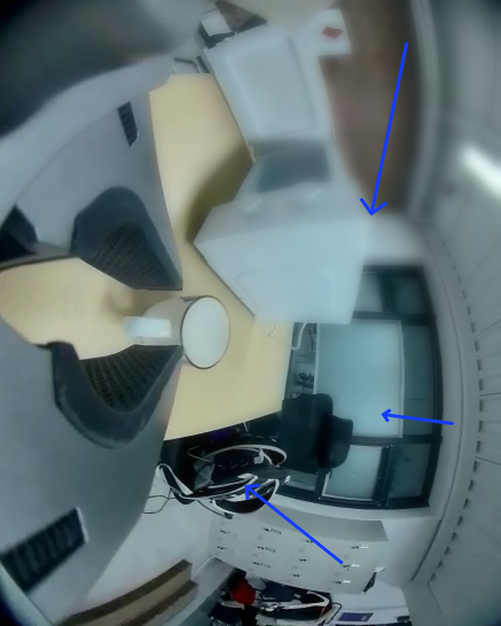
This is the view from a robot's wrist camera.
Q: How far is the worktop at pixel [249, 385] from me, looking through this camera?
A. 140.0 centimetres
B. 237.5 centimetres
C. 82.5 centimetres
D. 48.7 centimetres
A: D. 48.7 centimetres
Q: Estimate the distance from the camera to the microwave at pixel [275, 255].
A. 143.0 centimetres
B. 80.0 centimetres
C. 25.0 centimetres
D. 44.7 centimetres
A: C. 25.0 centimetres
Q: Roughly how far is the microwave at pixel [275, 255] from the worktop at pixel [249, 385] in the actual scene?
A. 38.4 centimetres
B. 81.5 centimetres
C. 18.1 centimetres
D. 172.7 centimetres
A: A. 38.4 centimetres
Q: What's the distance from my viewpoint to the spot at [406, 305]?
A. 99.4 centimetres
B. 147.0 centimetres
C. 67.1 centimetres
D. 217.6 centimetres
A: D. 217.6 centimetres
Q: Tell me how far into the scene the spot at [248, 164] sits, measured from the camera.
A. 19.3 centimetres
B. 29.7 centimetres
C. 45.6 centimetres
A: C. 45.6 centimetres
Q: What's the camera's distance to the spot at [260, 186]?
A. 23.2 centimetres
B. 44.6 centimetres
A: B. 44.6 centimetres
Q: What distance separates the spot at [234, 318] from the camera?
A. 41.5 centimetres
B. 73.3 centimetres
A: A. 41.5 centimetres
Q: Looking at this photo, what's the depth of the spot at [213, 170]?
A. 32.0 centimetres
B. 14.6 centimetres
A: A. 32.0 centimetres
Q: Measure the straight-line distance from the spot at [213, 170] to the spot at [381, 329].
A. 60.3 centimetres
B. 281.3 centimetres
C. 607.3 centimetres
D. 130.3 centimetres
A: B. 281.3 centimetres
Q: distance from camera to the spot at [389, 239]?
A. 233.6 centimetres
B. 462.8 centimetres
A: A. 233.6 centimetres
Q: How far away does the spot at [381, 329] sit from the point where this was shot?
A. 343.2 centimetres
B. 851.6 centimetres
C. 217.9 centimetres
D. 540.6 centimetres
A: C. 217.9 centimetres
